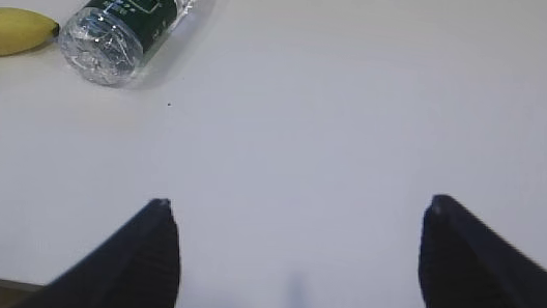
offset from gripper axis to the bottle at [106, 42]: Left: 139 mm, down: 43 mm.
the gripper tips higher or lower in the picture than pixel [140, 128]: Lower.
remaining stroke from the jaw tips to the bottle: 273 mm.
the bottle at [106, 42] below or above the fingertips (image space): Above.
